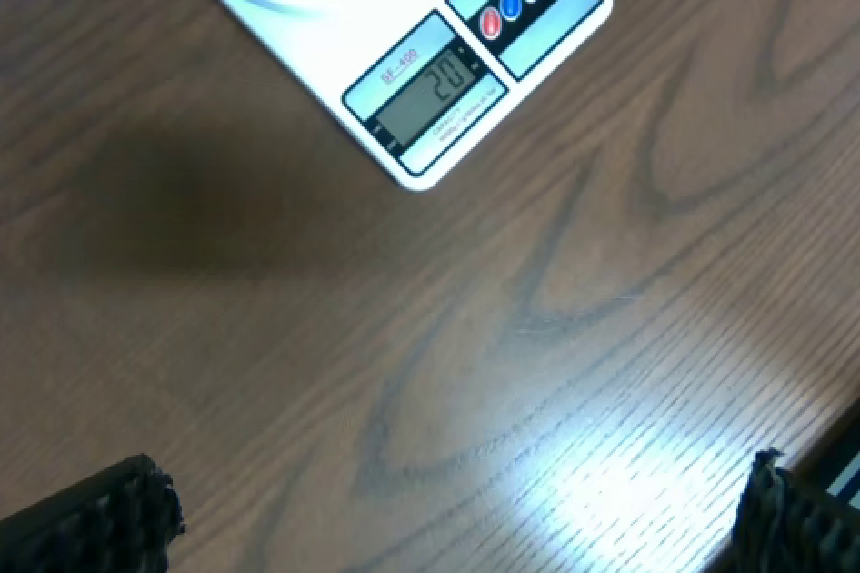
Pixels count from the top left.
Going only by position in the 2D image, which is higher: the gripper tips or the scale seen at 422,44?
In the 2D image, the scale seen at 422,44 appears higher than the gripper tips.
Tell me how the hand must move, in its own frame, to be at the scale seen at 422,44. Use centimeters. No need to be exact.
You'd move 2 centimeters left, 5 centimeters up and 25 centimeters forward.
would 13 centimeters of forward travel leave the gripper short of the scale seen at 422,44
yep
